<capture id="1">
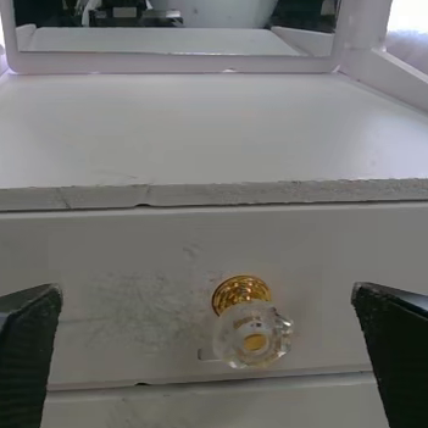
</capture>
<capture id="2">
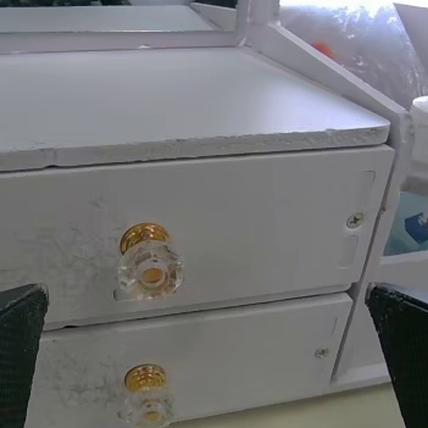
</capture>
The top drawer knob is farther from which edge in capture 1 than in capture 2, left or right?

left

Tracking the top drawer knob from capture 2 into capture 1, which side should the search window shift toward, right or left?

right

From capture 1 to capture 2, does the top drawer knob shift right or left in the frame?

left

